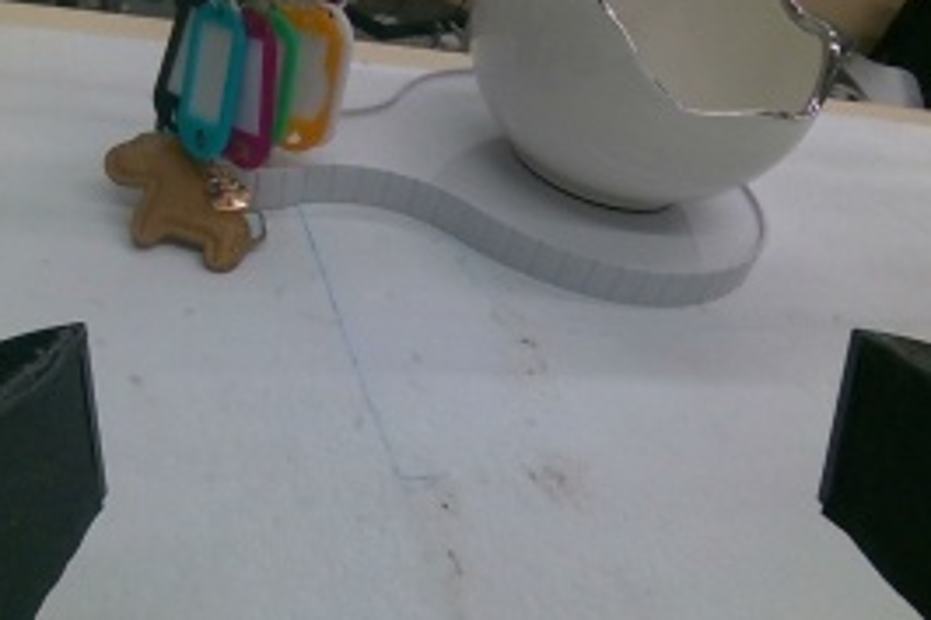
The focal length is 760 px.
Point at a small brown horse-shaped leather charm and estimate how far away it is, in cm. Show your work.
Location: (152, 166)
Opposite edges: (139, 239), (208, 175)
Apparent span = sqrt((208 - 139)^2 + (239 - 175)^2) = 94 px
Real span: about 3.2 cm
Depth = focal length * real span / apparent span = 760 * 3.2 / 94 = 25.9 cm
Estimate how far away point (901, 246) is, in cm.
37.1
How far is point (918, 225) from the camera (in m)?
0.40
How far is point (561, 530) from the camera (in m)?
0.19
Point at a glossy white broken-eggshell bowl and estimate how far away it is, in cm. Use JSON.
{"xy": [638, 8], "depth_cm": 33.1}
